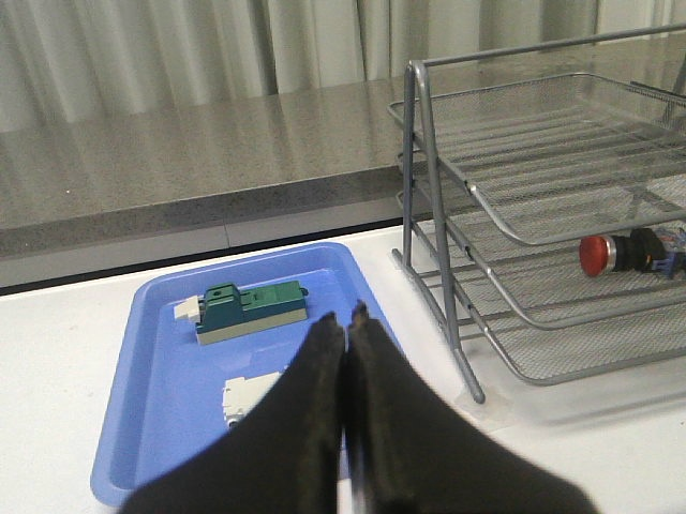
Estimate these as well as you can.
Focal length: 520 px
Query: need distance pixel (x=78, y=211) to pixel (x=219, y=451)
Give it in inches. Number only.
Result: 28.4
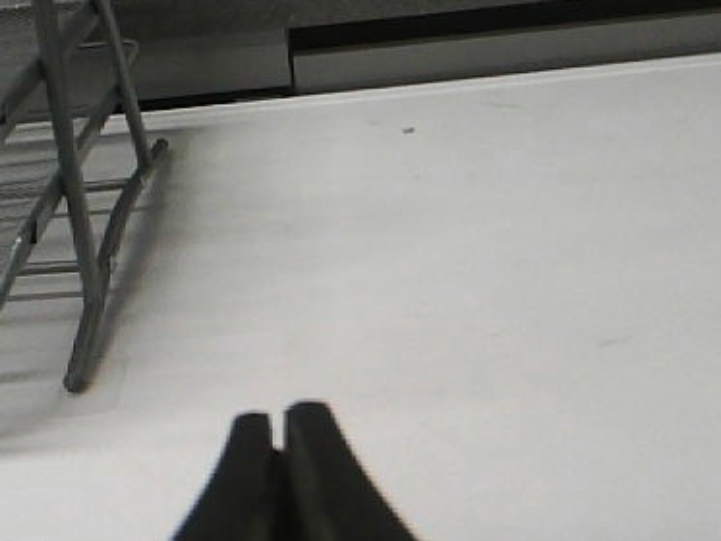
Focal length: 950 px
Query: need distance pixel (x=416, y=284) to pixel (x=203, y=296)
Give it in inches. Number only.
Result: 4.4
